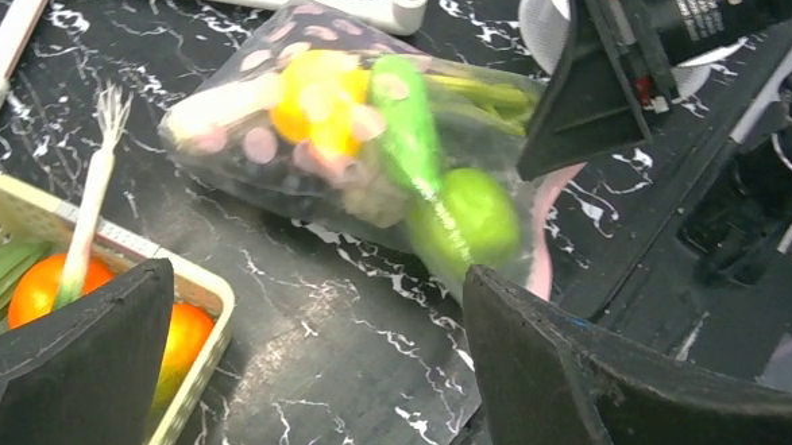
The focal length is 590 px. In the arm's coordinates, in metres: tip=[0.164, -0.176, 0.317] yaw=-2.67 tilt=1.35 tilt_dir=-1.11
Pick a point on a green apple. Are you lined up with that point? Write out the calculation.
Green apple: at (463, 225)
Spot straight below the gripper: (296, 422)
Gap right in the picture ≈ 0.101 m
Gap up in the picture ≈ 0.103 m
Picture right, in the arm's axes = (cos(yaw), sin(yaw)) = (cos(-2.67), sin(-2.67)) = (-0.891, -0.454)
Picture up, in the arm's axes = (-sin(yaw), cos(yaw)) = (0.454, -0.891)
Move = gap right × picture right + gap up × picture up = 0.101 × (-0.891, -0.454) + 0.103 × (0.454, -0.891) = (-0.043, -0.138) m
New position = tip + move = (0.164, -0.176) + (-0.043, -0.138) = (0.121, -0.314) m
Distance to move = √((-0.043)² + (-0.138)²) = 0.145 m
Lined up (within 0.02 m)? 0.145 ≥ 0.02, so no
